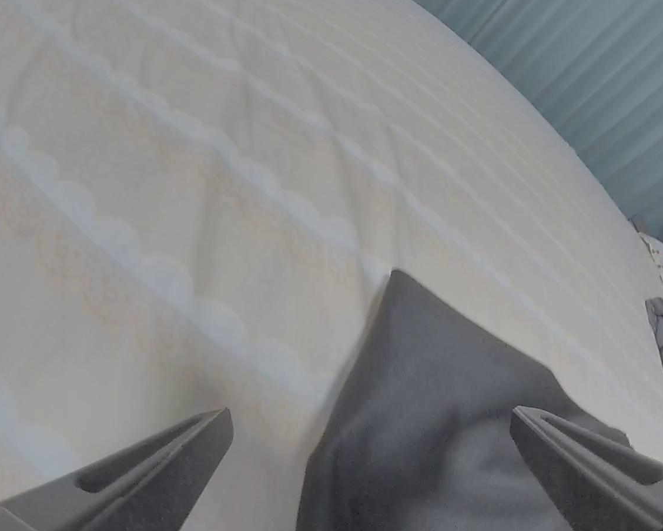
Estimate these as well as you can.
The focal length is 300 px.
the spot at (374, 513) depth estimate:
9.6 cm.
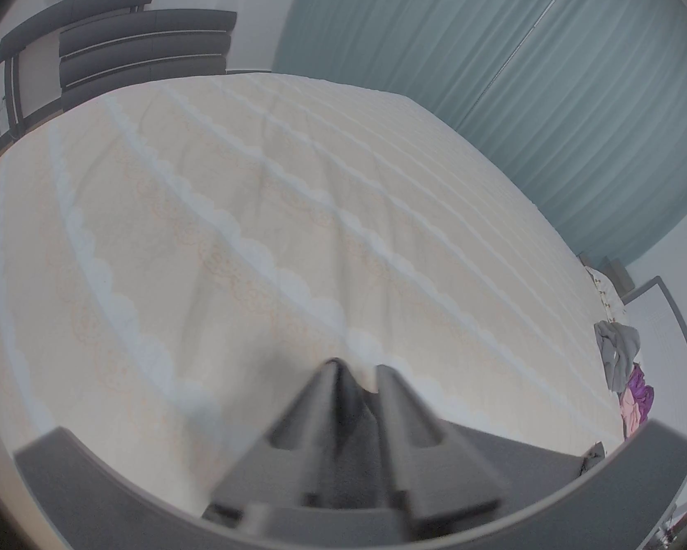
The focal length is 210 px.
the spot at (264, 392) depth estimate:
9.2 cm.
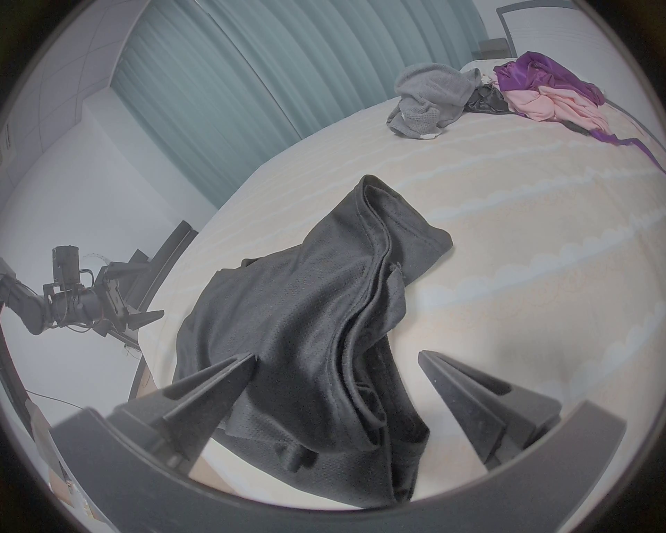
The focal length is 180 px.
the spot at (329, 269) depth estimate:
14.0 cm.
